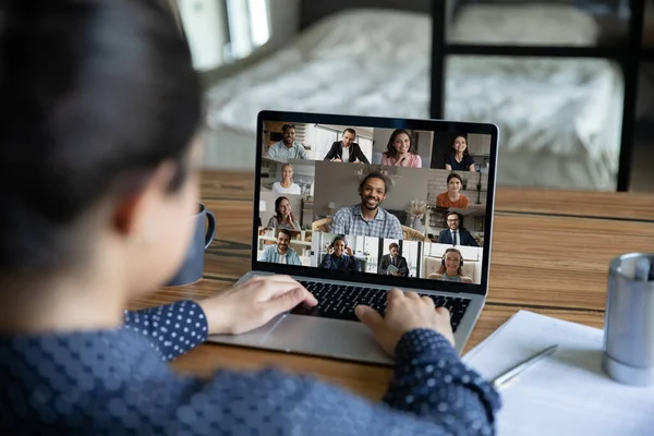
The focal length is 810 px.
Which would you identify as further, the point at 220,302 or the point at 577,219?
the point at 577,219

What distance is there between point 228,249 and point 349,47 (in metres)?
2.91

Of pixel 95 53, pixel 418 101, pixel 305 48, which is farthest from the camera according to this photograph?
pixel 305 48

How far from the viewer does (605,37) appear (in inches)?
124

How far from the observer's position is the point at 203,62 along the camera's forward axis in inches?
161

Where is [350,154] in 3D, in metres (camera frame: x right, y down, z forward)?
(0.03, -0.09, 1.17)

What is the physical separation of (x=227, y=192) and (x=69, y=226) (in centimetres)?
113

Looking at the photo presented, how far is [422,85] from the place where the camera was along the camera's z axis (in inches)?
141

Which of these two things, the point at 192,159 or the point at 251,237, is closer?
the point at 192,159

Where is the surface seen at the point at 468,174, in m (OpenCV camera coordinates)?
(0.20, -0.06, 1.12)

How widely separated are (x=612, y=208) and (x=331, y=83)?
2204mm

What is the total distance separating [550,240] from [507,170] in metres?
1.72

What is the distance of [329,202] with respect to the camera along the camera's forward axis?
1.18m

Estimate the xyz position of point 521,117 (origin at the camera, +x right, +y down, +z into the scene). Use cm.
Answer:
(74, -38, 308)

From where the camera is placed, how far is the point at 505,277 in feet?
4.02

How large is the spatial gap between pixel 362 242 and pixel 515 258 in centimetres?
28

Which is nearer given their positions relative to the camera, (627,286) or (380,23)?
(627,286)

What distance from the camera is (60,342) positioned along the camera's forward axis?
1.77 ft

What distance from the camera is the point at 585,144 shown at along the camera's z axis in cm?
293

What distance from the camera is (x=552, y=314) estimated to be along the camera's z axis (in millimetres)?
1090

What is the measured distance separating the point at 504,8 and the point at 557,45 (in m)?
1.32

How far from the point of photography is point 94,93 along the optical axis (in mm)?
504

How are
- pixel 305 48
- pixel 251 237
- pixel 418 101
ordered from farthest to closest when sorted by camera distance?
1. pixel 305 48
2. pixel 418 101
3. pixel 251 237
